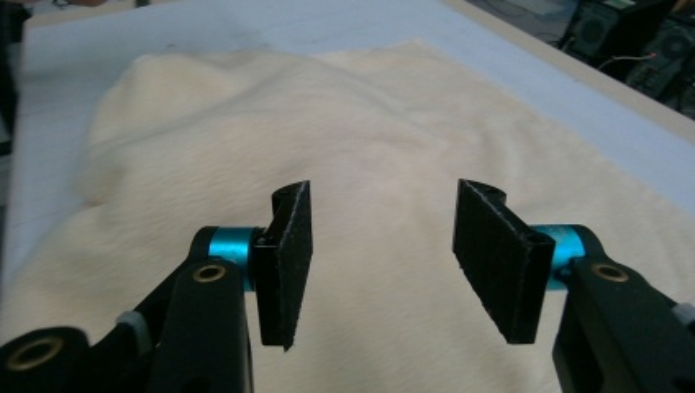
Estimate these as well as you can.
Next: the spot at pixel (417, 367) or the spot at pixel (99, 256), which is closer to the camera? -> spot at pixel (417, 367)
Identify the one closer to the camera: the spot at pixel (331, 231) or the spot at pixel (217, 300). -> spot at pixel (217, 300)
Looking at this photo, what's the depth of the spot at pixel (395, 297), in centimetres? -> 20.7
Please compute the straight-line distance between the spot at pixel (323, 338) and the spot at pixel (99, 256). (Unit: centimetres) -> 15.2
